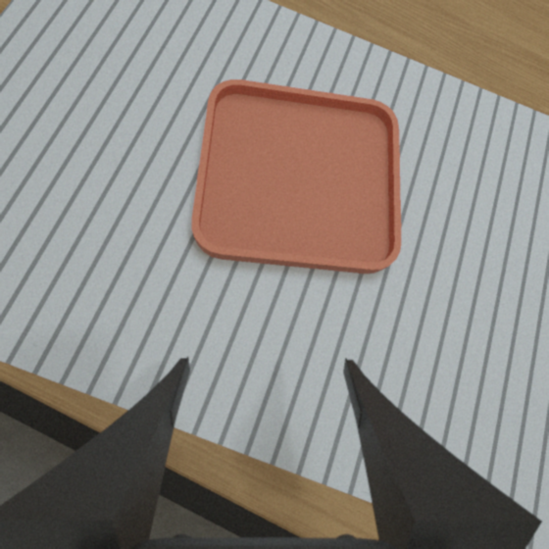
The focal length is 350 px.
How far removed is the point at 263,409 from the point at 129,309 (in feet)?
0.34

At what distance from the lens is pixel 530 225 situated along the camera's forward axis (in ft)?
0.88

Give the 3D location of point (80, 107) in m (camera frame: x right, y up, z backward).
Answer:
(-0.135, 0.117, -0.247)

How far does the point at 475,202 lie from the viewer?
0.27m

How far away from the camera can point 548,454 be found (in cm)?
22.7

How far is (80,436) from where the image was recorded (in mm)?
927

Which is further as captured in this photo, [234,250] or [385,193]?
[385,193]

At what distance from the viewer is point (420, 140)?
0.899 feet

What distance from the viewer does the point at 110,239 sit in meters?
0.23

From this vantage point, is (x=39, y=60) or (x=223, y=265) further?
(x=39, y=60)

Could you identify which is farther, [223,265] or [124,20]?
[124,20]

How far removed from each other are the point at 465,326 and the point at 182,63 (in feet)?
0.92

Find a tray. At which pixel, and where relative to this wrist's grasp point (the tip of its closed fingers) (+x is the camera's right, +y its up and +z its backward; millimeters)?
(298,178), offset (20, 106, -99)

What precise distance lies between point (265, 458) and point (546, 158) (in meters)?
0.31

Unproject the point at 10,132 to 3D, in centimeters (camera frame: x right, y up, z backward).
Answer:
(-17.7, 9.5, -23.7)

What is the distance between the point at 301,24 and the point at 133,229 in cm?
21.7

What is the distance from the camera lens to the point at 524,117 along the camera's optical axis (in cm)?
29.2

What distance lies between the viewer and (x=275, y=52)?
0.28 metres
